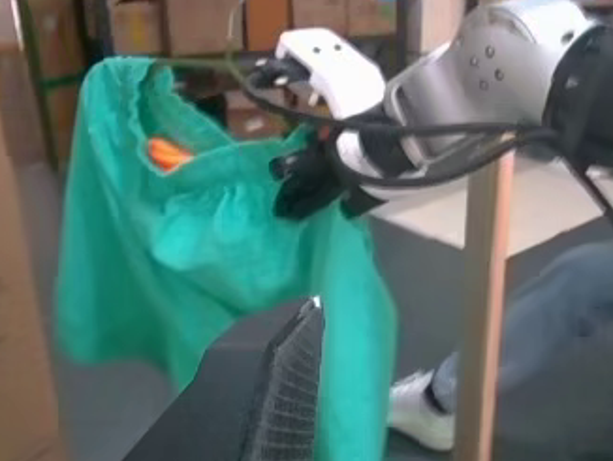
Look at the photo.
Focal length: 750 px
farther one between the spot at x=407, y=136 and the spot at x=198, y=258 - the spot at x=198, y=258
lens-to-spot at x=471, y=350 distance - 28.1 inches
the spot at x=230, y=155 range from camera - 20.0 inches
